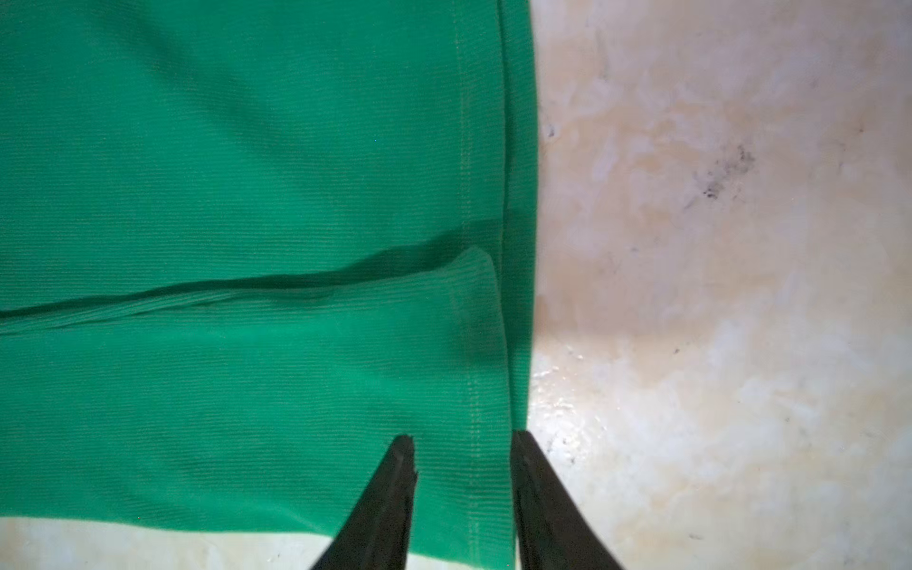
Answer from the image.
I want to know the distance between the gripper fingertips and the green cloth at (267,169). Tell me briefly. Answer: 120 mm away.
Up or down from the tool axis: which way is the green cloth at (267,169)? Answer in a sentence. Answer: It's up in the gripper's frame.
